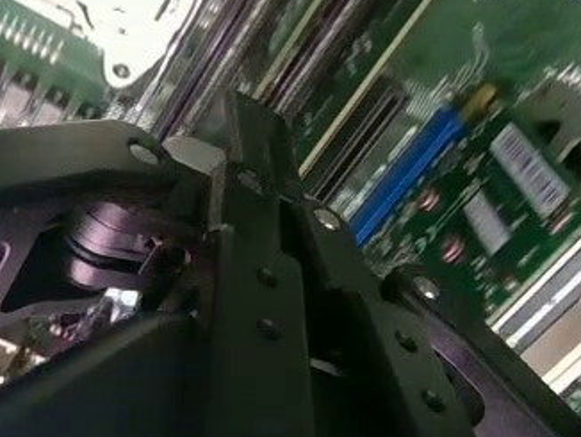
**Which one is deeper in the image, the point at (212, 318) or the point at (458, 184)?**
the point at (458, 184)

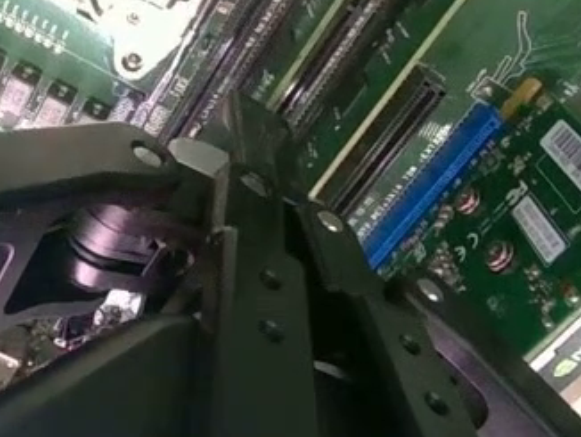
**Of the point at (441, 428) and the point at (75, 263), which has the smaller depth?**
the point at (441, 428)

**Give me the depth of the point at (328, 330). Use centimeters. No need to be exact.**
11 cm

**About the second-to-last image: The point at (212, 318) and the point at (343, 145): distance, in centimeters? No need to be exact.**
13 cm

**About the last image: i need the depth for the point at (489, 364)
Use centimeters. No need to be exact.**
12 cm

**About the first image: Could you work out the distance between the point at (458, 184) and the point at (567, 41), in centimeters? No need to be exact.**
5 cm

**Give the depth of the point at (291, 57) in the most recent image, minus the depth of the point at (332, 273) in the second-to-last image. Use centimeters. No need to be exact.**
6 cm

